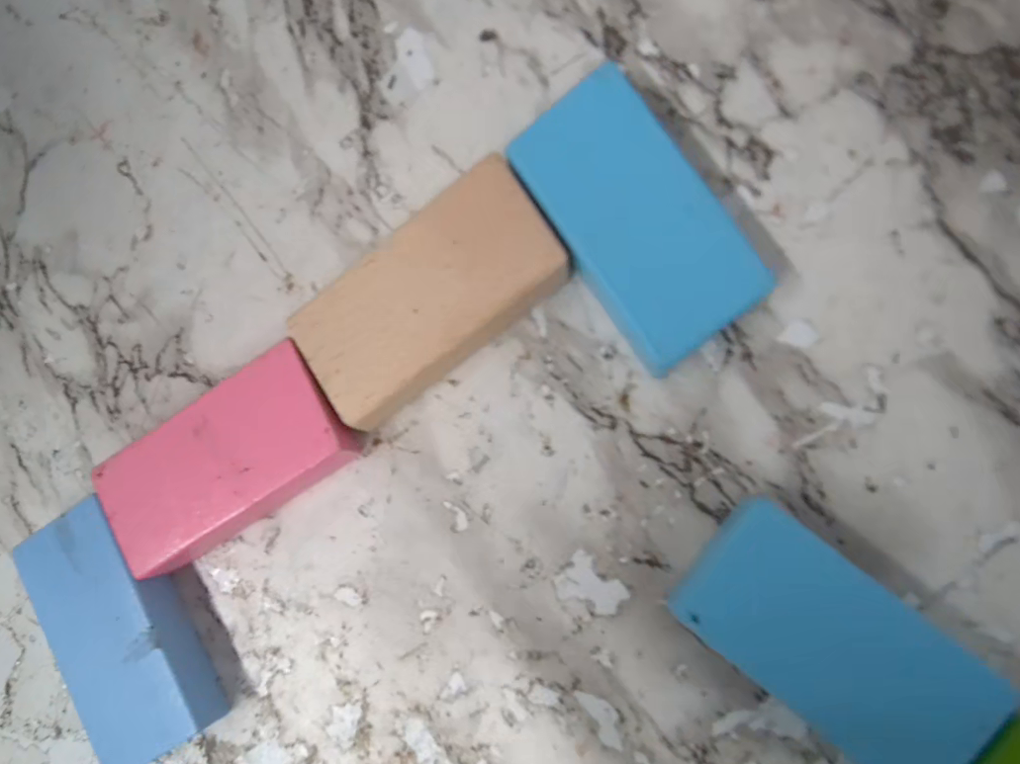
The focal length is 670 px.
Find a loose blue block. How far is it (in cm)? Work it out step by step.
Pixel: (837, 653)
Edges: (796, 712), (891, 591)
Span in the image = √((891 − 796)² + (712 − 591)²) = 154 px
Physical span ≈ 2.8 cm
Distance = focal length × physical span / span in the image = 670 × 2.8 / 154 = 12.2 cm
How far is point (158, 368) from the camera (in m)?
0.177
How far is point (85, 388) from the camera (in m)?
0.182
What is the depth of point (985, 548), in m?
0.137
